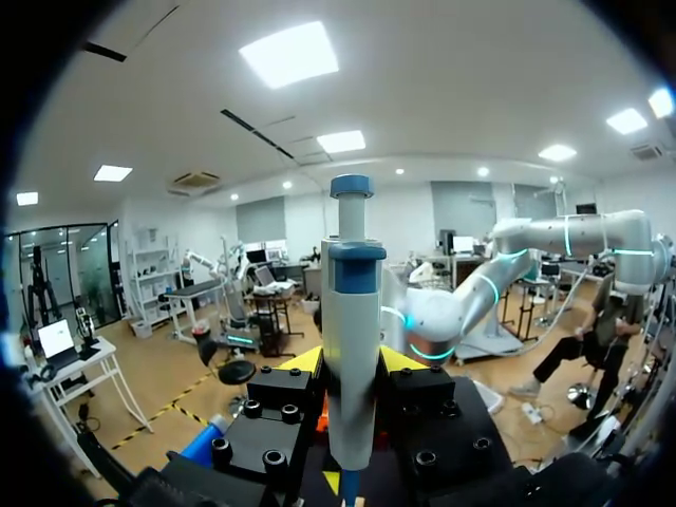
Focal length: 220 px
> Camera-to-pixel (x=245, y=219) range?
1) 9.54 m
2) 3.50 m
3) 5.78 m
3) 5.78 m
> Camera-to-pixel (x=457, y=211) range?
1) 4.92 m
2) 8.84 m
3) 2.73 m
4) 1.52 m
1) 4.92 m
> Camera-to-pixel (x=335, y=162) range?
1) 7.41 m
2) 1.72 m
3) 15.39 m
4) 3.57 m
4) 3.57 m
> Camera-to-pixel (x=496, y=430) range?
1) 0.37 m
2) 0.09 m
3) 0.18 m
1) 0.37 m
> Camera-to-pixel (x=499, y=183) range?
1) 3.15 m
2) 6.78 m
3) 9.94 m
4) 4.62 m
4) 4.62 m
